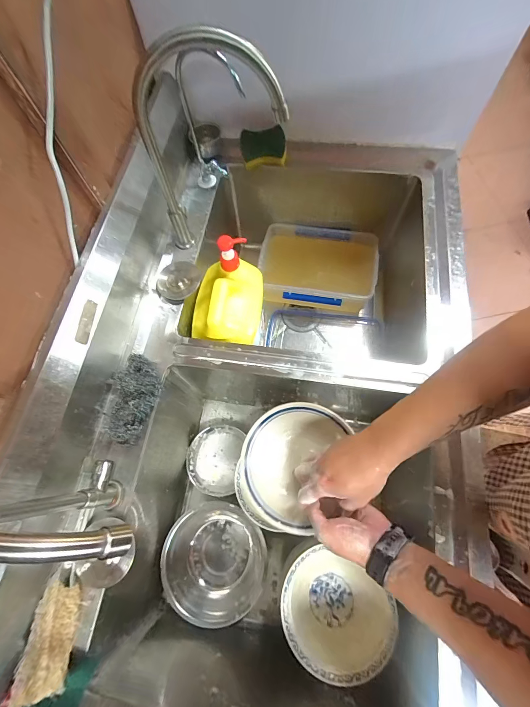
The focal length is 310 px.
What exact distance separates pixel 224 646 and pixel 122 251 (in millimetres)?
724

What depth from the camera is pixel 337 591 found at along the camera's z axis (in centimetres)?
55.5

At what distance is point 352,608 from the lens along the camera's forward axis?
0.548m

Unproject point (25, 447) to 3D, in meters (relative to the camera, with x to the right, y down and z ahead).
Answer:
(-0.299, 0.118, 0.383)

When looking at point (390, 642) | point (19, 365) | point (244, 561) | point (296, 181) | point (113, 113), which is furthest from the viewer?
point (296, 181)

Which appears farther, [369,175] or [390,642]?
[369,175]

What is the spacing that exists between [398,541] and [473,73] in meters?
0.819

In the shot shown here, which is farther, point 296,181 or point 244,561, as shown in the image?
point 296,181

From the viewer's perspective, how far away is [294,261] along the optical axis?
867 mm

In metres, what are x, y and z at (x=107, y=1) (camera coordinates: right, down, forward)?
(-0.265, -0.591, 0.516)

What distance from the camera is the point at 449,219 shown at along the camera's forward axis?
0.620 m

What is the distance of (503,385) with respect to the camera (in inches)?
12.30

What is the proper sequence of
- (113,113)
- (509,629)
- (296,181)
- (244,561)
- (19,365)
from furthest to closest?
(296,181), (244,561), (113,113), (19,365), (509,629)

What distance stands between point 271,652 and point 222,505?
0.267m

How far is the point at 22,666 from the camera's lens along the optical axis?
362 mm

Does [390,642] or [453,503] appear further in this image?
[390,642]

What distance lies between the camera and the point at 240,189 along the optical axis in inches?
30.84

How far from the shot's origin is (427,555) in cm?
34.7

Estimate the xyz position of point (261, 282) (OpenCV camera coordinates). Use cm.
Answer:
(-0.8, -15.5, 66.8)

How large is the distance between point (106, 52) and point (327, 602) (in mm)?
1028

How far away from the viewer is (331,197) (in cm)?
76.4

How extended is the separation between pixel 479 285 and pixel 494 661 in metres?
1.548

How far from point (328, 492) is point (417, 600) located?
131mm
